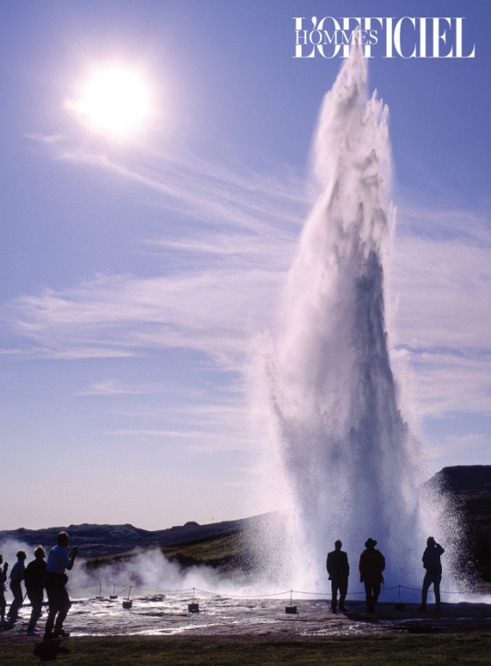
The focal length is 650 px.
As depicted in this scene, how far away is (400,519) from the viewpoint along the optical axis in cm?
2952

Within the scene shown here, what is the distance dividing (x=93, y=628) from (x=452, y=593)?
1722 centimetres

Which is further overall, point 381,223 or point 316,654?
point 381,223

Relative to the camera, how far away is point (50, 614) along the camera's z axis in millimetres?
13945

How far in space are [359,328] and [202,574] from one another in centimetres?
3054

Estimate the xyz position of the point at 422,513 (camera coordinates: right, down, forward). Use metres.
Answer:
(8.31, 8.48, 30.80)

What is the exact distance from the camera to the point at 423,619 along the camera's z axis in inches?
679

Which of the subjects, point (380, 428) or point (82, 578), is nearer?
point (380, 428)

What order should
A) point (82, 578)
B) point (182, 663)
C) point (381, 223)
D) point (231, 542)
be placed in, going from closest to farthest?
point (182, 663), point (381, 223), point (82, 578), point (231, 542)

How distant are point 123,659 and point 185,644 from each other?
2.13 metres

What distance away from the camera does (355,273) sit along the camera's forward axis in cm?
3672

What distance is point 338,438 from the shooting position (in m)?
32.2

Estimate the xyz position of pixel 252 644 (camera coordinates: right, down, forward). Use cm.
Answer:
(13, 632, 1327)

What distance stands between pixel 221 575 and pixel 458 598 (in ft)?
95.7

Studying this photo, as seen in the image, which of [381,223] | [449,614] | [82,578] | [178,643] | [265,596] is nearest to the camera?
[178,643]

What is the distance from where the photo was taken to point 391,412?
108ft

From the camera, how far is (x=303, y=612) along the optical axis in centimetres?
2038

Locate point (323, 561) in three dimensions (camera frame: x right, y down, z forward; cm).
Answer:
(354, 1031, 2956)

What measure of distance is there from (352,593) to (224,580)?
24614 millimetres

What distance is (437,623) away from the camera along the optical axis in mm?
16469

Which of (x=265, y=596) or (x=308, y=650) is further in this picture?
(x=265, y=596)

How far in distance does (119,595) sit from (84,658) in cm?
3011

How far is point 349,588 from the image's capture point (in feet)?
92.3
